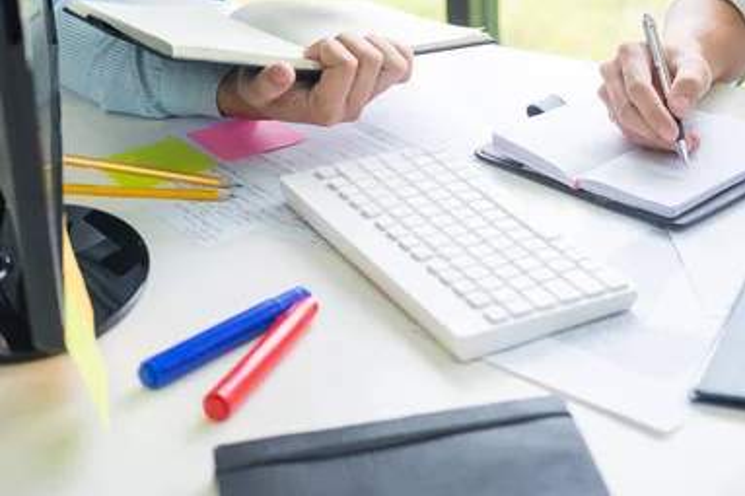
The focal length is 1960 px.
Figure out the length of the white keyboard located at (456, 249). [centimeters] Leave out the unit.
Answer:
26.4
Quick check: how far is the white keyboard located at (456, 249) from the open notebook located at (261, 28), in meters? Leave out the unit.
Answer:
0.395
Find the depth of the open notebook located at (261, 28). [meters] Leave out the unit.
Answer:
1.713
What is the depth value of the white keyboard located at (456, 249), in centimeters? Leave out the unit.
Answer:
141.1
